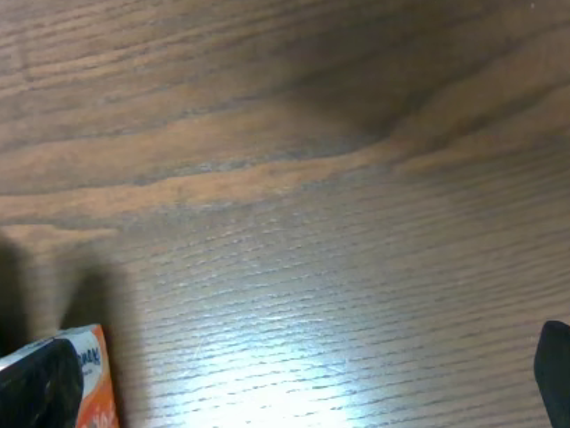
- How far from the camera would you say the surface at (259,232) is?
- 21.6 cm.
- What is the Euclidean distance between the surface at (89,64) and the surface at (96,56)?
- 0.5 cm.
- Can you tell how far the surface at (337,261) is from the camera?
- 21.2 cm.
- Tell me the distance from the viewpoint to the surface at (565,71).
- 19.7 cm.
- Camera-to-surface at (89,64) range?
- 22.4 cm.
- Guess how far the surface at (16,223) is from the lens.
- 23.1 cm.
- What's the camera depth reading for the surface at (13,141)?
- 23.0 cm.
